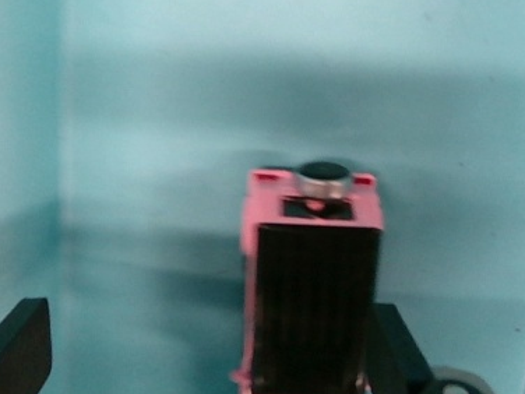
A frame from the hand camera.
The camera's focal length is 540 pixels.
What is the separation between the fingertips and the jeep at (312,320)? 4.3 cm, roughly.
